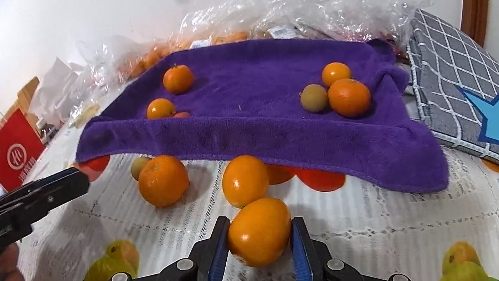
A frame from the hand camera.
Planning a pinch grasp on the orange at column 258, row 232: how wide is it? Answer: Approximately 0.030m.
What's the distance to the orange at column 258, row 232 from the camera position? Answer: Approximately 0.099m.
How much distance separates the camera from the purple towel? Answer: Approximately 0.228m.
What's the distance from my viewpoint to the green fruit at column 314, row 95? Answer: Approximately 0.190m.
